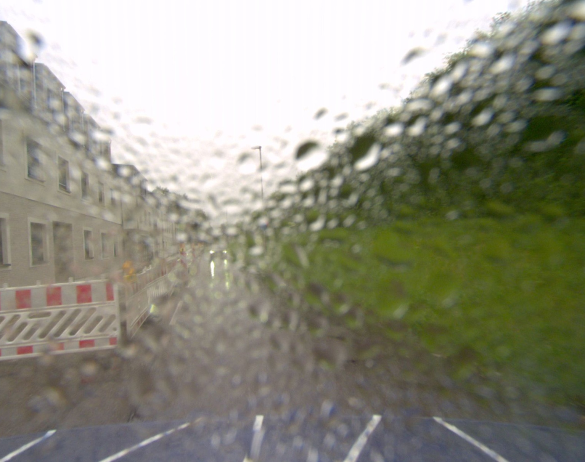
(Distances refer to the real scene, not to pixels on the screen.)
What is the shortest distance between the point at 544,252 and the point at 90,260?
17.2 meters

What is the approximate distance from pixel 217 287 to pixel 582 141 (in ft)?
39.0

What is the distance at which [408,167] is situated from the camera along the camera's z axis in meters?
11.7

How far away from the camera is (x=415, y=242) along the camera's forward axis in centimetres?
974

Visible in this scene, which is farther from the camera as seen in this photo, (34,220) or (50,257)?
(50,257)

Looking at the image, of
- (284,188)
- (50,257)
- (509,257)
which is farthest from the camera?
(284,188)

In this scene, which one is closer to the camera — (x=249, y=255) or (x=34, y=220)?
(x=34, y=220)

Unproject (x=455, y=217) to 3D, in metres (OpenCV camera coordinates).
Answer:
(4.51, -0.35, 10.33)

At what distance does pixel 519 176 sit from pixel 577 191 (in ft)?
4.12

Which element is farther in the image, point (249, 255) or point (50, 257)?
point (249, 255)

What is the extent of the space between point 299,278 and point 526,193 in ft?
23.1

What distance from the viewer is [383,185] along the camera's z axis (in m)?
13.7

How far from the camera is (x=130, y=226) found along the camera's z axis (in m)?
27.7

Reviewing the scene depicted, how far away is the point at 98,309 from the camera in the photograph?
14.4 feet

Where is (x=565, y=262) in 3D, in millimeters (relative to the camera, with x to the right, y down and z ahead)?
(4117, 496, 5721)

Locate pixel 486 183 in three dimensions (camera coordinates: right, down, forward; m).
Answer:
(4.75, -1.16, 9.21)

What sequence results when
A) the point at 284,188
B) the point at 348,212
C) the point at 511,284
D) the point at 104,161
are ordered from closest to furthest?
the point at 511,284 → the point at 348,212 → the point at 104,161 → the point at 284,188

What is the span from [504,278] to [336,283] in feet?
15.3

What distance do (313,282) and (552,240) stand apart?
20.6ft

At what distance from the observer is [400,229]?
37.6 ft

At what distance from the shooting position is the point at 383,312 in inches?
271

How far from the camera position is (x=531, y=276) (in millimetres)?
5801

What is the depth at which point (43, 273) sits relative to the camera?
1127cm
